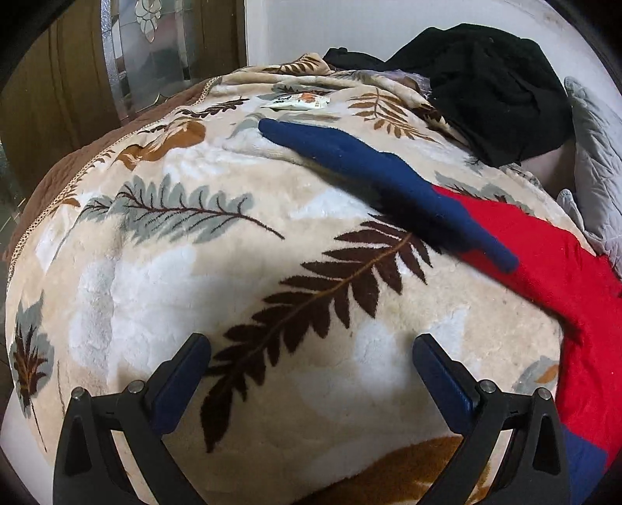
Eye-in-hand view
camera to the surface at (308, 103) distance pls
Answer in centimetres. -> 30.5 centimetres
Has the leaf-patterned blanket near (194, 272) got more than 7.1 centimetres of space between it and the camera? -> yes
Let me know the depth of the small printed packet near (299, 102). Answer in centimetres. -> 30.8 centimetres
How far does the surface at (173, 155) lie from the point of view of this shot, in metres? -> 0.198 metres
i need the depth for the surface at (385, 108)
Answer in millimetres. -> 308 millimetres
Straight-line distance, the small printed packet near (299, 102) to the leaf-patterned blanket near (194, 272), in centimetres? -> 32.1 centimetres
